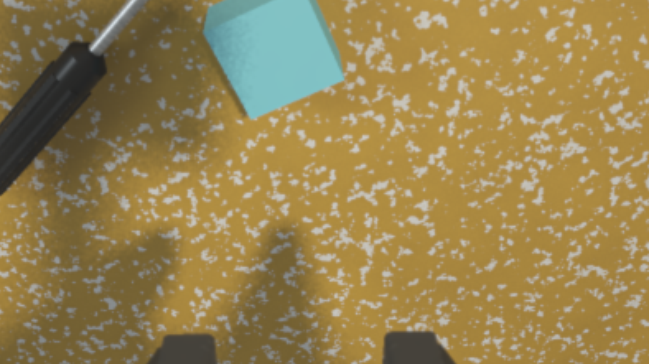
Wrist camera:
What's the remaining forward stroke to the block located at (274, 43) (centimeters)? 8.6 cm
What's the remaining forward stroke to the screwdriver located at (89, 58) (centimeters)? 9.3 cm
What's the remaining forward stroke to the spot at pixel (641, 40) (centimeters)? 10.5 cm
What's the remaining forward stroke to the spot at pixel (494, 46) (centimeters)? 10.5 cm
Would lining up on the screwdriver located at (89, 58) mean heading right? No
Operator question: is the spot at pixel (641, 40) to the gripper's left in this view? No
